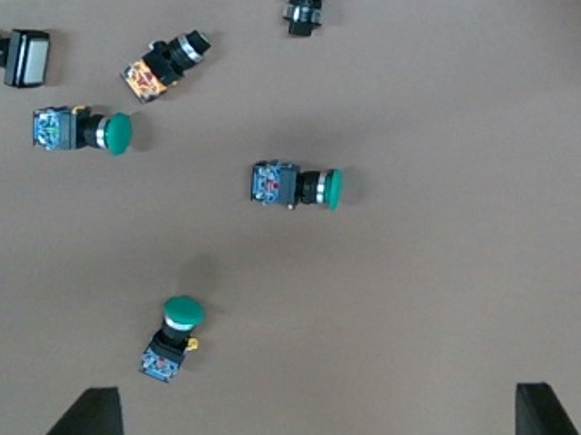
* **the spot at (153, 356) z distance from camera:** 663 millimeters
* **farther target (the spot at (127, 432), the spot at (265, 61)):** The spot at (127, 432)
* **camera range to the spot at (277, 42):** 590 millimeters
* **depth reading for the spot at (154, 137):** 630 millimeters
